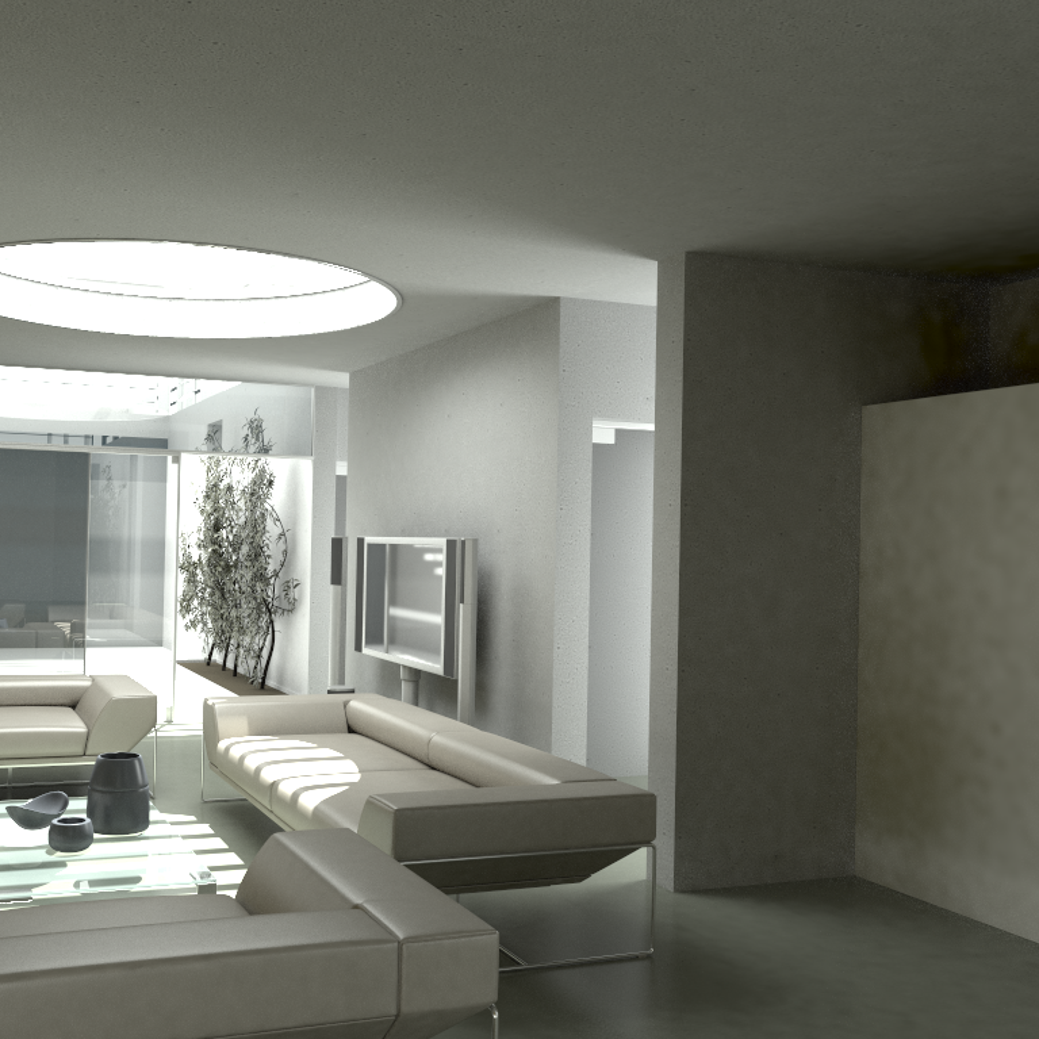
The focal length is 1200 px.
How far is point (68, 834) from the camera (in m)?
4.68
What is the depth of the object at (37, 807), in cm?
507.1
